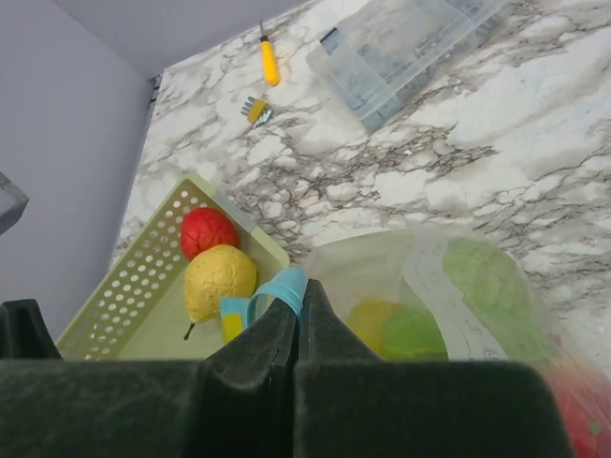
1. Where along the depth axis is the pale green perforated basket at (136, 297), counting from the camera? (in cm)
53
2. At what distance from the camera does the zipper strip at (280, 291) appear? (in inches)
5
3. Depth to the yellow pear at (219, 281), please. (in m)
0.43
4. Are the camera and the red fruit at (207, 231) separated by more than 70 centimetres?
No.
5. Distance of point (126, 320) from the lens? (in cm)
54
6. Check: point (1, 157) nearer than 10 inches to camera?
No.
